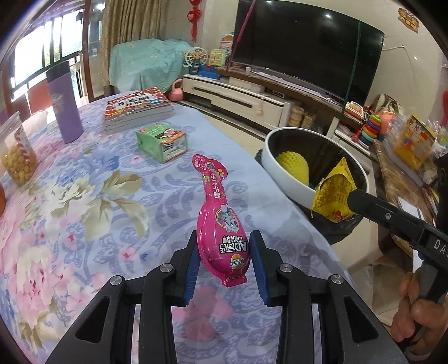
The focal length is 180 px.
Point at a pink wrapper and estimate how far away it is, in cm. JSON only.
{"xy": [223, 244], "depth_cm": 10.3}
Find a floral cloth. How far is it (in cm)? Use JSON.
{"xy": [100, 210], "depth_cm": 18.9}
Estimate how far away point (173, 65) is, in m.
1.31
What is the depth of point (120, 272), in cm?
14.5
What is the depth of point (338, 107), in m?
0.86
